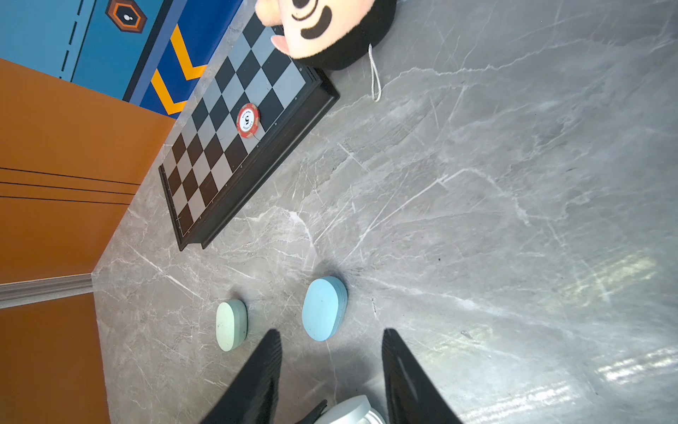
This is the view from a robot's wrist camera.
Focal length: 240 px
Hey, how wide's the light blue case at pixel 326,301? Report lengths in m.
0.044 m
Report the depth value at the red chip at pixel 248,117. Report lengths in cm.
29.3 cm
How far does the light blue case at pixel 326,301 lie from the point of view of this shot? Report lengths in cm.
23.6 cm
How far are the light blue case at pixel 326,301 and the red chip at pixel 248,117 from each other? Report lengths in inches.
8.7 in
